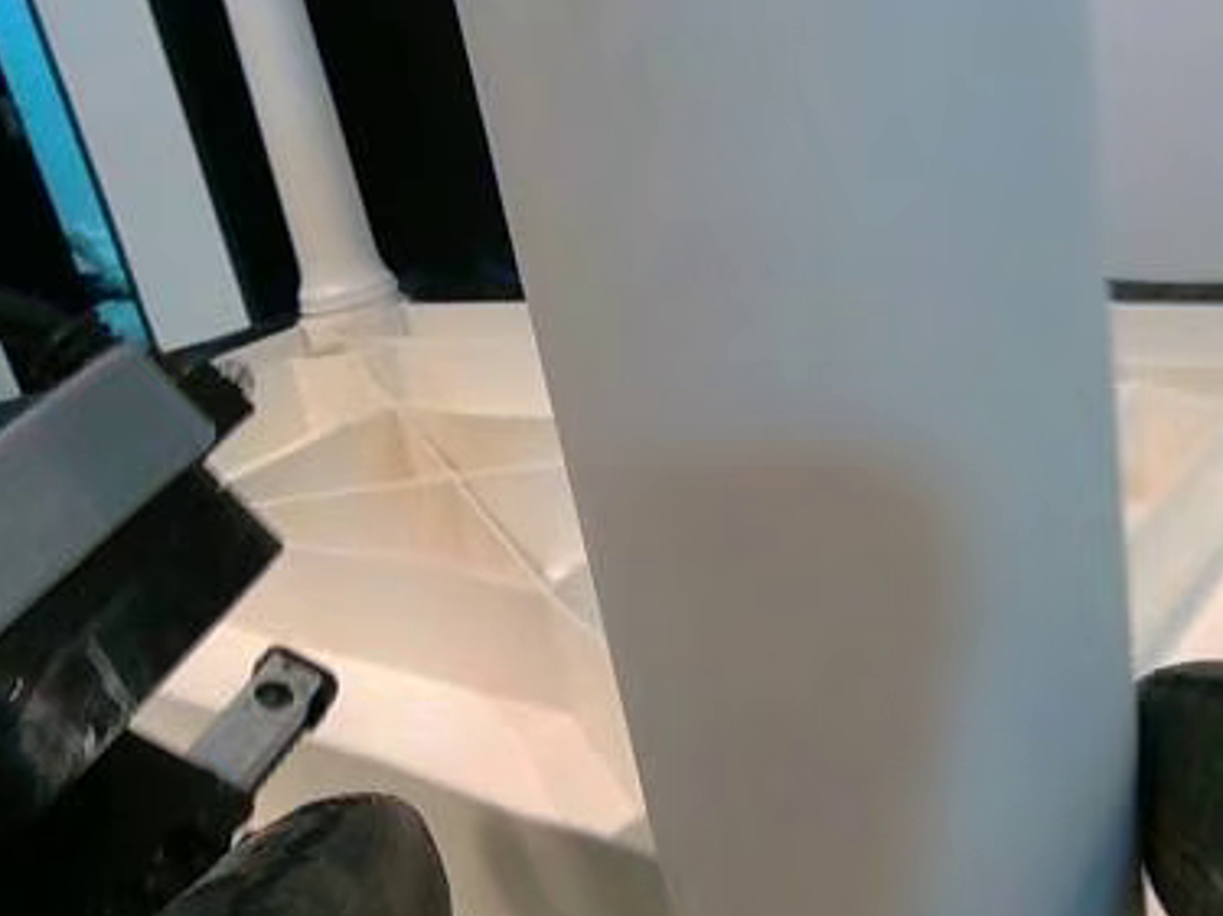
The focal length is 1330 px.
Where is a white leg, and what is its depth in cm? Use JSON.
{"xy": [794, 96], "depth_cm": 7.0}
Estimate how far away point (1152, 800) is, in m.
0.089
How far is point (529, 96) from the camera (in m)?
0.073
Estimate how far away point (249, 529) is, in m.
0.134
